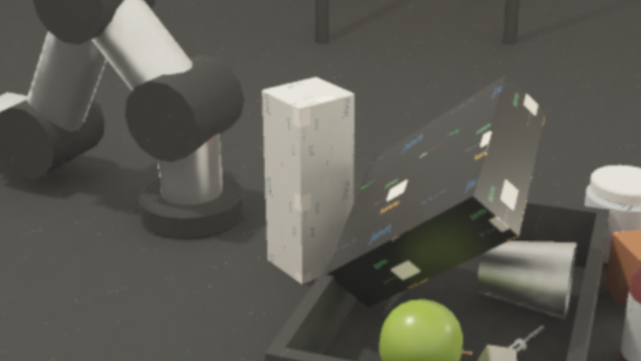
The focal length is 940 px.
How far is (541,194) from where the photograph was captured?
1.265 meters

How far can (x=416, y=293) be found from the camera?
3.396 ft

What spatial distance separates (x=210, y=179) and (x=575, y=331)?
50.6 centimetres

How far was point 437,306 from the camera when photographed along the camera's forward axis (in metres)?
0.866

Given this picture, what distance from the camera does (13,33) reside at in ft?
6.480

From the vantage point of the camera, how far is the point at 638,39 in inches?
75.97

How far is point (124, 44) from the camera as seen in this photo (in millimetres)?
1110

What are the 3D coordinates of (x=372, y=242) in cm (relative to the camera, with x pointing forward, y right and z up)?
(89.2, 4.9, -5.8)

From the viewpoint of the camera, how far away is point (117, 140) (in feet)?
4.741

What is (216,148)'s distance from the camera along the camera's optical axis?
1159mm

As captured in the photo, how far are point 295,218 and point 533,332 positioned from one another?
0.279m

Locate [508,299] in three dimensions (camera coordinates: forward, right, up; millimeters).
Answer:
(983, 197, -125)

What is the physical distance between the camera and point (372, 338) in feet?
3.142

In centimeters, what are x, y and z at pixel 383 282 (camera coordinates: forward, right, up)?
(91.1, 6.1, -9.8)
